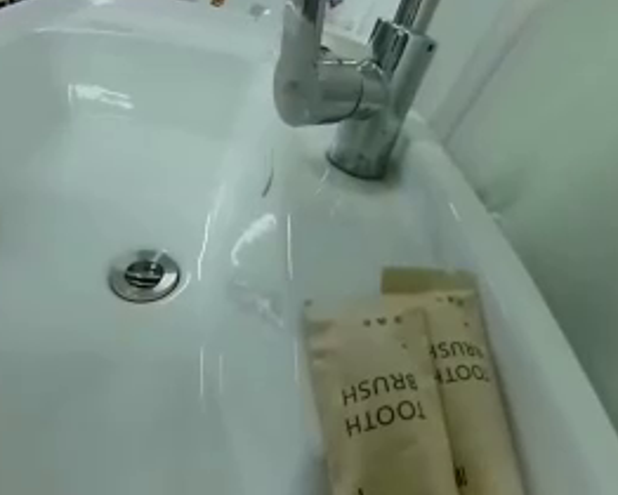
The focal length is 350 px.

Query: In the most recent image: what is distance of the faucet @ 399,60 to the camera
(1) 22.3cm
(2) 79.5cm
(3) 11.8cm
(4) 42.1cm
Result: 1
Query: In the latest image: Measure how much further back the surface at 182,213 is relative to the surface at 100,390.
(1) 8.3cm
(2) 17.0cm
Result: 2
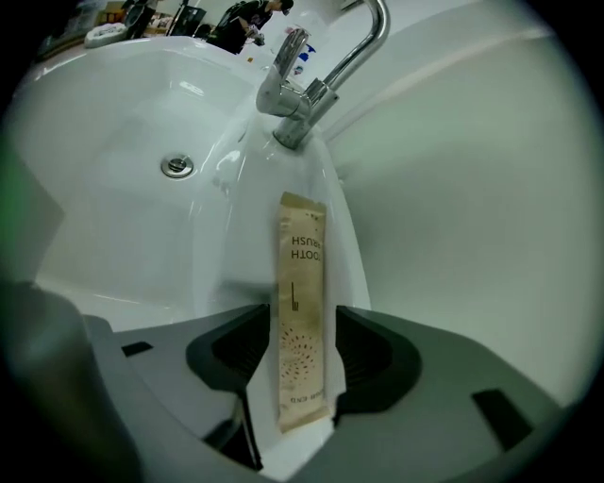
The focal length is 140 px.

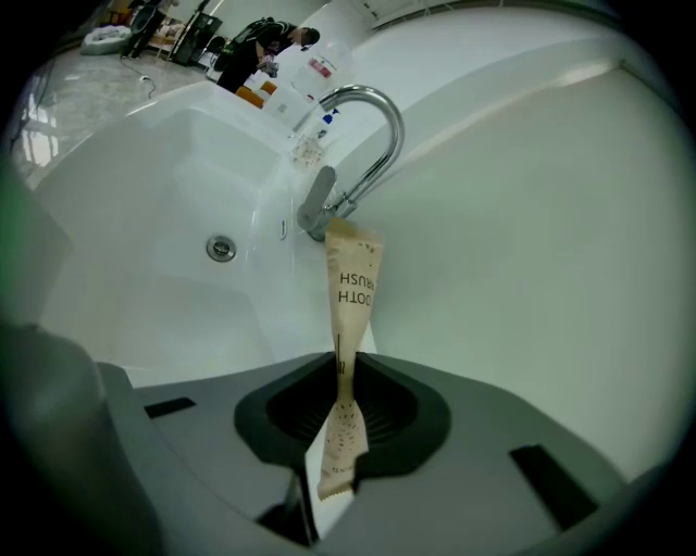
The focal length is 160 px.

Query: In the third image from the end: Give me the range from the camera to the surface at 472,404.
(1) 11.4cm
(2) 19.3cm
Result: 1
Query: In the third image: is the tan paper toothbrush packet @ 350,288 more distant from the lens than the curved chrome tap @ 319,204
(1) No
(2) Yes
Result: 1
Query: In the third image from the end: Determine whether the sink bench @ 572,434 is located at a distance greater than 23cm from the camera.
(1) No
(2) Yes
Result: 1
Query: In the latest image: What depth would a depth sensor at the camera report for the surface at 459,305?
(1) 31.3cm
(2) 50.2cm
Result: 1
